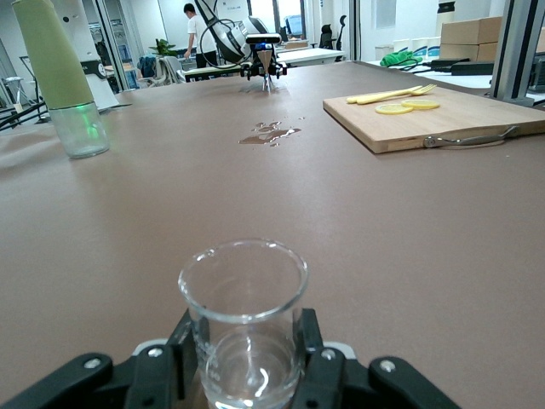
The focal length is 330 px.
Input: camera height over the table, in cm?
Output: 13.7 cm.
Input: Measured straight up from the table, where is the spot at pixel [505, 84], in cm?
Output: 3.3 cm.
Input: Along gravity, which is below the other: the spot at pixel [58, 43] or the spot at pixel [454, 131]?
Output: The spot at pixel [454, 131].
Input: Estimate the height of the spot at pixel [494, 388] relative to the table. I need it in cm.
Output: 0.0 cm.
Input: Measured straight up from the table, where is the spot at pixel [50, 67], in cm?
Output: 14.3 cm.
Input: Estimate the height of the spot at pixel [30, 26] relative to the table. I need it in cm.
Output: 19.7 cm.
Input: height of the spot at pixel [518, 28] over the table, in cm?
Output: 11.1 cm.
